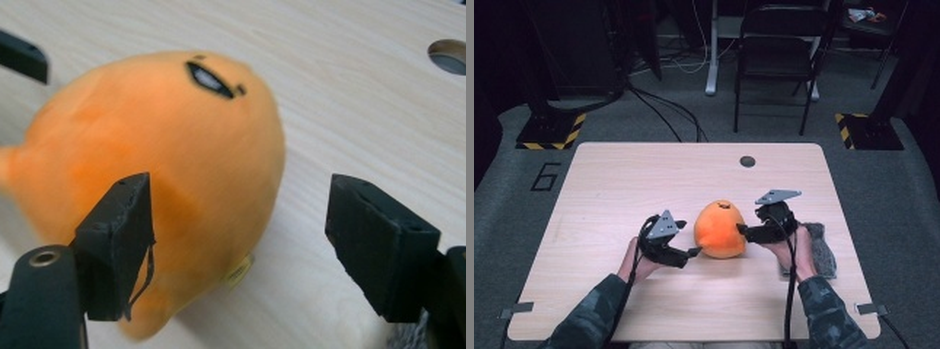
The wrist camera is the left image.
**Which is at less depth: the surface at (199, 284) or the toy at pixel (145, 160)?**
toy at pixel (145, 160)

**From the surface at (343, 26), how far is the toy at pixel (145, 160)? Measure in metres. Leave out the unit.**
0.303

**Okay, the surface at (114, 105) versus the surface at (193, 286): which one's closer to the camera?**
surface at (114, 105)

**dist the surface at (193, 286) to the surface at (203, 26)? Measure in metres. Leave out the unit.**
0.272

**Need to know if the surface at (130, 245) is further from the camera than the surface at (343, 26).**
No.

